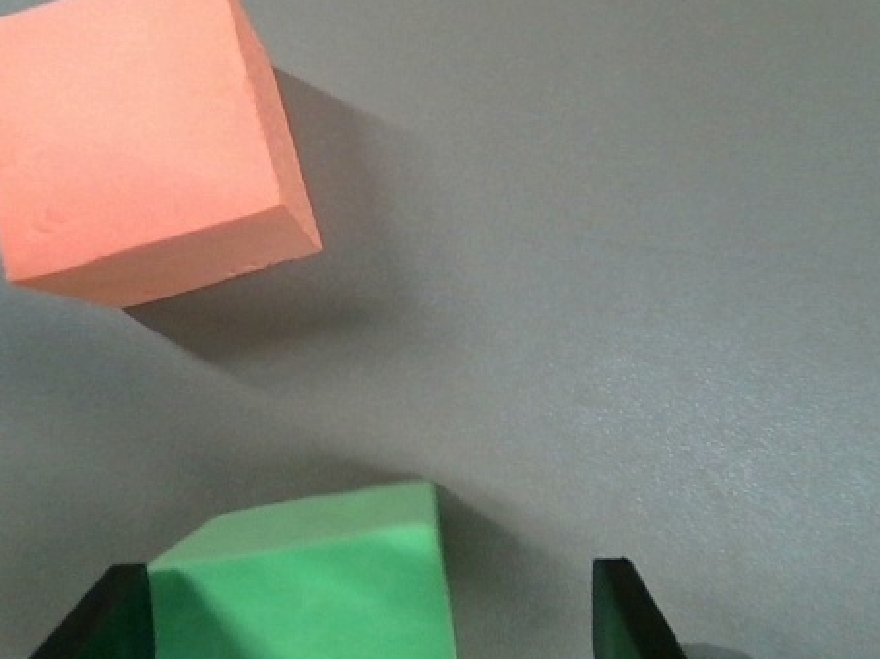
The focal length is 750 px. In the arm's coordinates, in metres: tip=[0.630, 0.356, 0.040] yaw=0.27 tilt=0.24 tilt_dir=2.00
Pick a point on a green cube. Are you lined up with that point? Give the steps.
Green cube: pixel (305, 640)
Where the gripper would land: (373, 574)
Offset right in the image: about -0.012 m
Offset up in the image: about -0.008 m
Image right, in the arm's axes = (cos(yaw), sin(yaw)) = (cos(0.27), sin(0.27)) = (0.964, 0.267)
Image up, in the arm's axes = (-sin(yaw), cos(yaw)) = (-0.267, 0.964)
Move = offset right * image right + offset up * image up = -0.012 * (0.964, 0.267) + (-0.008) * (-0.267, 0.964) = (-0.009, -0.011) m
Goal = tip + move = (0.630, 0.356) + (-0.009, -0.011) = (0.621, 0.345) m
Distance to move = sqrt((-0.009)^2 + (-0.011)^2) = 0.014 m
Lined up (within 0.02 m)? 0.014 < 0.02, so yes
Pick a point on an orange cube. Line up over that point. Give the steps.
Orange cube: pixel (126, 130)
Where the gripper would land: (373, 574)
Offset right in the image: about -0.051 m
Offset up in the image: about 0.096 m
Image right, in the arm's axes = (cos(yaw), sin(yaw)) = (cos(0.27), sin(0.27)) = (0.964, 0.267)
Image up, in the arm's axes = (-sin(yaw), cos(yaw)) = (-0.267, 0.964)
Move = offset right * image right + offset up * image up = -0.051 * (0.964, 0.267) + 0.096 * (-0.267, 0.964) = (-0.075, 0.079) m
Goal = tip + move = (0.630, 0.356) + (-0.075, 0.079) = (0.555, 0.435) m
Distance to move = sqrt((-0.075)^2 + 0.079^2) = 0.109 m
Lined up already (within 0.02 m)? 0.109 >= 0.02, so no
